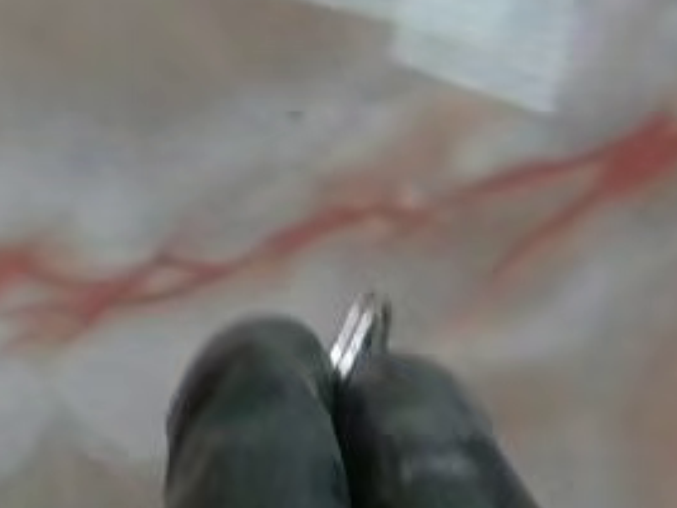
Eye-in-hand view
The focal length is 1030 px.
Distance from camera: which is greater, point (660, 499) or point (428, 302)?
Answer: Point (660, 499)
How far does point (617, 337) lie from the point of view of this shot (millimetres)? Roughly is fine. Spell it out.
Answer: Two hundred thirty-one millimetres
Estimate the distance from the camera to point (29, 425). (Unit: millimetres) Roughly is fine. Spell it out.
Answer: One hundred ninety-seven millimetres
How far away from the viewer does point (610, 221) sit (millimetres)? Roughly is fine. Spell it out.
Answer: Two hundred twenty millimetres
